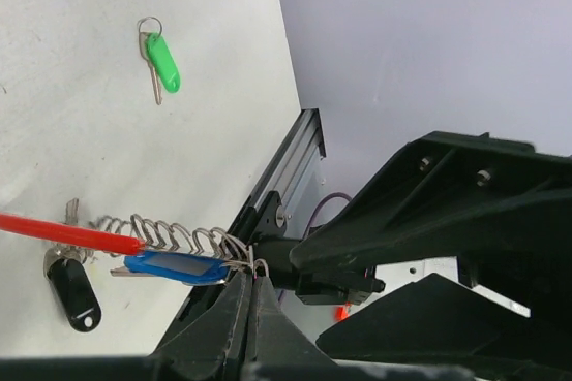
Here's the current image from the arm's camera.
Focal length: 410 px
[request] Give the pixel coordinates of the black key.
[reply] x=72, y=291
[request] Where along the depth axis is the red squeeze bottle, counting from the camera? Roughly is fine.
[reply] There isn't a red squeeze bottle in this view.
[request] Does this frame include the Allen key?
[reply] No
